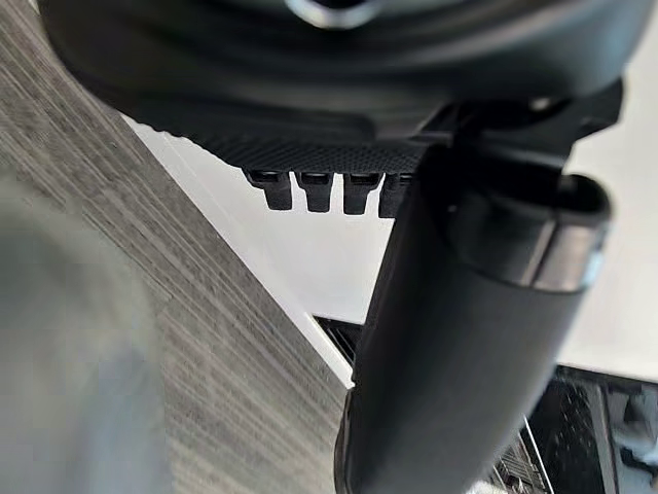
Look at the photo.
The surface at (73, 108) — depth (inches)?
Approximately 18.6in.

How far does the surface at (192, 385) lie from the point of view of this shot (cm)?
Close to 60.6cm.

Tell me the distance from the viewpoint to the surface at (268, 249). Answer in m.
Somewhere near 0.558m.

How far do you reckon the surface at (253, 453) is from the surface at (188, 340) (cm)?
Roughly 31.7cm.

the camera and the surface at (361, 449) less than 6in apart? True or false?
true

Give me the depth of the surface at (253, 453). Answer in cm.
70.1cm.

